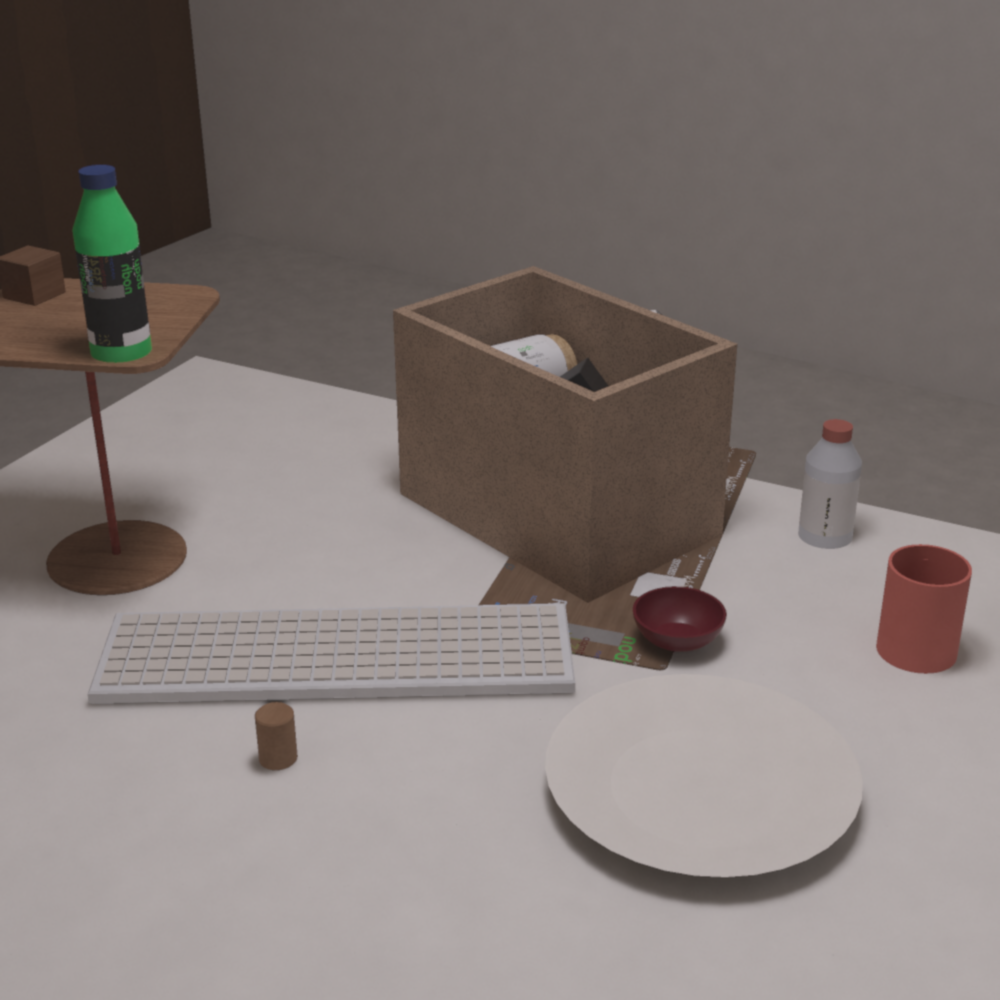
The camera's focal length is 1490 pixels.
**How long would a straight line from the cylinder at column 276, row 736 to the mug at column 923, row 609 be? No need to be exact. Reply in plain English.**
Straight line: 58 centimeters.

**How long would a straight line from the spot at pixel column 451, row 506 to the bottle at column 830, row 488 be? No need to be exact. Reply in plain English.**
Straight line: 40 centimeters.

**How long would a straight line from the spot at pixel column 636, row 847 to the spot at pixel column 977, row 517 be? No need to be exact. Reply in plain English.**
Straight line: 235 centimeters.

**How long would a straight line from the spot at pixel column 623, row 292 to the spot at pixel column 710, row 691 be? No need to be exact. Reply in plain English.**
Straight line: 304 centimeters.

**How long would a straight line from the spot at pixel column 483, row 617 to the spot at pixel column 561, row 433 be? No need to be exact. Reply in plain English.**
Straight line: 19 centimeters.

